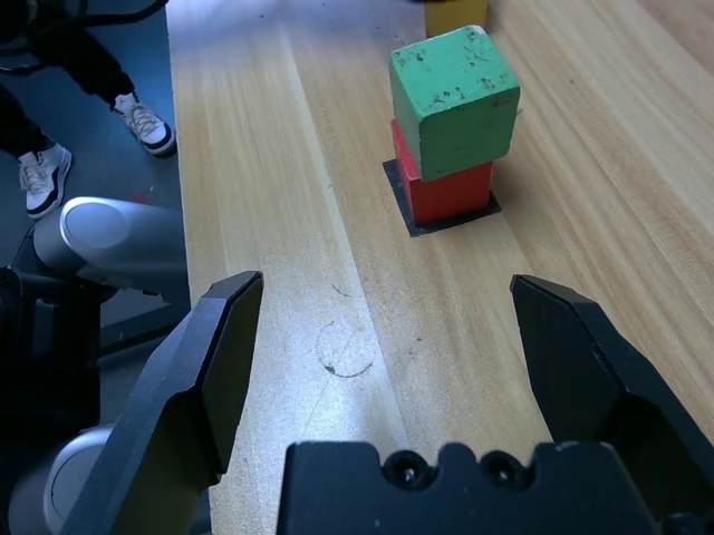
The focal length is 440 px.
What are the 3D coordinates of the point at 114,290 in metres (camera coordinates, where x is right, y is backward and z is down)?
(-0.250, -0.464, 0.024)

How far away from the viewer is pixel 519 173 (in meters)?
0.233

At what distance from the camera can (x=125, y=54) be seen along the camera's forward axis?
1870 millimetres

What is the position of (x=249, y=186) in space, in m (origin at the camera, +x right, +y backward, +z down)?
(-0.060, -0.265, -0.049)

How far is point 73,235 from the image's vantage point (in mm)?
408

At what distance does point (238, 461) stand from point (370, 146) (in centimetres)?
18.4

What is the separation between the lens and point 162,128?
150.8 centimetres

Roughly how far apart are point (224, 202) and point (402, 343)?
138 millimetres

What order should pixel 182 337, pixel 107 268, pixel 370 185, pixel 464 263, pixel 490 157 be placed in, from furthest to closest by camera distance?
pixel 107 268 > pixel 370 185 > pixel 464 263 > pixel 490 157 > pixel 182 337

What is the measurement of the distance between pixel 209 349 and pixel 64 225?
16.05 inches

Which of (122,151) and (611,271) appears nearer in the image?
(611,271)

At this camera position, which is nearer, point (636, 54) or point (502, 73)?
point (502, 73)

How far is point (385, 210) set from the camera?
239 millimetres

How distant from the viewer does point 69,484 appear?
0.304m

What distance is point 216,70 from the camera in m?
0.322

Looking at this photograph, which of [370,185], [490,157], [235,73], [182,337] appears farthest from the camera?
[235,73]

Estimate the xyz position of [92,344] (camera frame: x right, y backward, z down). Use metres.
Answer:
(-0.234, -0.395, 0.070)

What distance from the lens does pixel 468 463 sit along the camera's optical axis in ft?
0.197

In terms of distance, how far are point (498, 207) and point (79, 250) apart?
37.6cm

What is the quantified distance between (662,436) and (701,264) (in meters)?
0.161

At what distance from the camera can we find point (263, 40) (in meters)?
0.327

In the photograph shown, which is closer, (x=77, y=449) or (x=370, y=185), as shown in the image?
(x=370, y=185)

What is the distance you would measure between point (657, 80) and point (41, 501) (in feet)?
1.541
